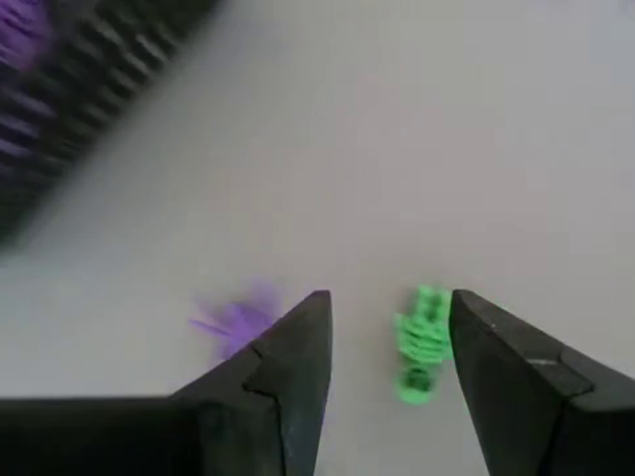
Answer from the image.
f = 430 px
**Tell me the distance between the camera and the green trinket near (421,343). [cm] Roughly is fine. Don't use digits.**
Fourteen centimetres

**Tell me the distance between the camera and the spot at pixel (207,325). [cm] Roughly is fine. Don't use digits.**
Sixteen centimetres

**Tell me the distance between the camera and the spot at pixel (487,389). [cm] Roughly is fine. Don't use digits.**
Nine centimetres

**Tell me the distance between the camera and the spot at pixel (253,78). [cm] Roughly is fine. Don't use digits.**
Sixteen centimetres

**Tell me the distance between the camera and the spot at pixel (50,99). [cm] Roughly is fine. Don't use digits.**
Fifteen centimetres

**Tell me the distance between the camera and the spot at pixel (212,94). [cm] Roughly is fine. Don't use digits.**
Seventeen centimetres

